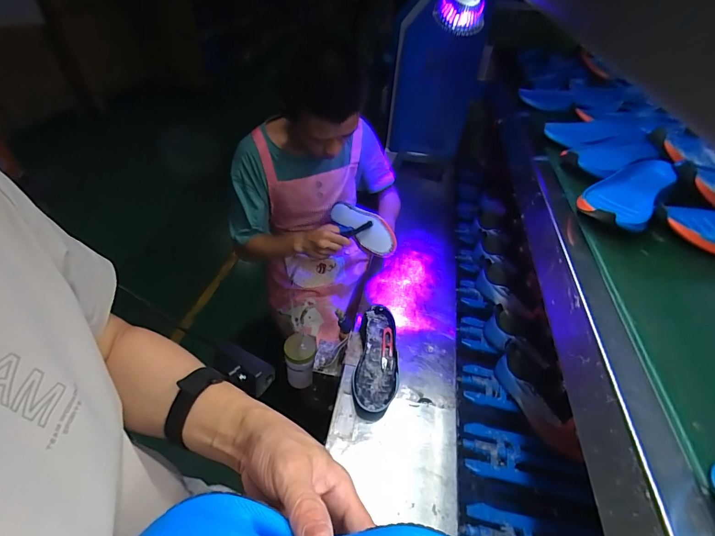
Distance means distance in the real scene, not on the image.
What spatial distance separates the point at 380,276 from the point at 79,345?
0.759 m

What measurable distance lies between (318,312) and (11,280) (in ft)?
2.837

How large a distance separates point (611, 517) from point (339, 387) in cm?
50.6

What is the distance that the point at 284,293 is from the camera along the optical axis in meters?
1.107

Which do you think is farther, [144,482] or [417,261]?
[417,261]

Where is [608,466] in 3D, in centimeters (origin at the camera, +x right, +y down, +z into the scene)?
(22.6, 17.9, 32.2)

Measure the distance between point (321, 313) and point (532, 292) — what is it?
0.578 metres

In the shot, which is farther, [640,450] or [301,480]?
[640,450]

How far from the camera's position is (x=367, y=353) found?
0.774 metres

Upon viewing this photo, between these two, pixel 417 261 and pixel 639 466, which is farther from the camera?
pixel 417 261

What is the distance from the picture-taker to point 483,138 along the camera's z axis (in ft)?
4.478

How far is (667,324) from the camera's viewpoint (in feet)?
1.347

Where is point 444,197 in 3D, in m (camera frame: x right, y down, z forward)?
(0.362, -0.295, 1.484)

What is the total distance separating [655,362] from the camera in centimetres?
36.5

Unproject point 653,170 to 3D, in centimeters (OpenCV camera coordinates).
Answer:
(50.7, -16.8, 61.3)

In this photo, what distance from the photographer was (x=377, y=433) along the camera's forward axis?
67.2cm

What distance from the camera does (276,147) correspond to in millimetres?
930

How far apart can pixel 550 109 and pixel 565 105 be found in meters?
0.036

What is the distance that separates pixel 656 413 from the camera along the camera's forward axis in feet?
1.038

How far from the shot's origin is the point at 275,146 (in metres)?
0.929

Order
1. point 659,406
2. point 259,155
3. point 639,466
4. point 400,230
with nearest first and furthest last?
1. point 639,466
2. point 659,406
3. point 259,155
4. point 400,230

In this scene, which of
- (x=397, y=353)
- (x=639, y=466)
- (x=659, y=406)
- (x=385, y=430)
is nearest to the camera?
(x=639, y=466)

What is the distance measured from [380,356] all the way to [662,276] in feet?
1.638
